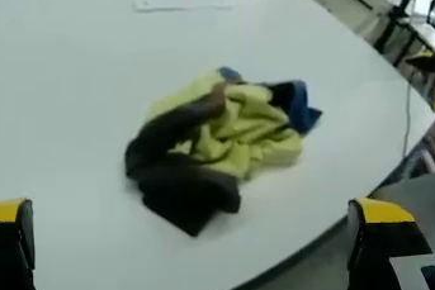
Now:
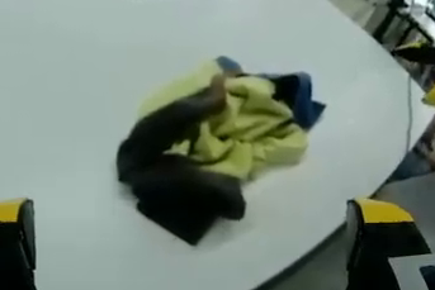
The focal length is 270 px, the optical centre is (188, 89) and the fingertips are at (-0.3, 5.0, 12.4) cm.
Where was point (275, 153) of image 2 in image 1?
[272, 155]
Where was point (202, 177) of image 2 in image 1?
[203, 176]
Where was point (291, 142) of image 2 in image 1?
[287, 145]
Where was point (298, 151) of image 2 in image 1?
[294, 153]
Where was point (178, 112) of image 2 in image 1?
[181, 116]
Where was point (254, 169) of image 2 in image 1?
[251, 168]
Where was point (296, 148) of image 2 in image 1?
[291, 151]
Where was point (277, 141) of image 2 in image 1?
[273, 143]
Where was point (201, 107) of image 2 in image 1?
[202, 111]
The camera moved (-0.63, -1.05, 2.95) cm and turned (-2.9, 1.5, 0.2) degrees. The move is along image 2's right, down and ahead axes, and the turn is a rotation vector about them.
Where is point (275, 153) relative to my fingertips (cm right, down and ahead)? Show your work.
Match in image 1: (272, 155)
Lens distortion: small
With the camera's turn undone = (272, 155) rotated by (2.9, -1.5, -0.2) degrees = (264, 140)
Shift in y = 140 − 153 = -13 px
Pixels from centre = 140 − 89 = 51 px
Depth = (focal length × move down − pixels from centre × move ahead) ÷ shift = (270 × (-1.05) − 51 × 2.95) ÷ (-13) = (-283.5 − 150.45) ÷ (-13) = -433.95 ÷ (-13) = 33.4 cm
Right of the camera ≈ 11.5 cm
Down from the camera ≈ 8.5 cm
Offset = (right, down, depth) − fingertips = (11.5, 8.5, 33.4) − (-0.3, 5.0, 12.4) = (11.8, 3.5, 21.0) cm
Between the fingers? no
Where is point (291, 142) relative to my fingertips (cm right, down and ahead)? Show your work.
Match in image 1: (287, 145)
Lens distortion: small
With the camera's turn undone = (287, 145) rotated by (2.9, -1.5, -0.2) degrees = (278, 130)
Shift in x = 278 − 291 = -13 px
Pixels from centre = 278 − 188 = 90 px
Depth = (focal length × move right − pixels from centre × move ahead) ÷ shift = (270 × (-0.63) − 90 × 2.95) ÷ (-13) = (-170.1 − 265.5) ÷ (-13) = -435.6 ÷ (-13) = 33.5 cm
Right of the camera ≈ 13.6 cm
Down from the camera ≈ 7.1 cm
Offset = (right, down, depth) − fingertips = (13.6, 7.1, 33.5) − (-0.3, 5.0, 12.4) = (13.9, 2.1, 21.1) cm
Between the fingers? no
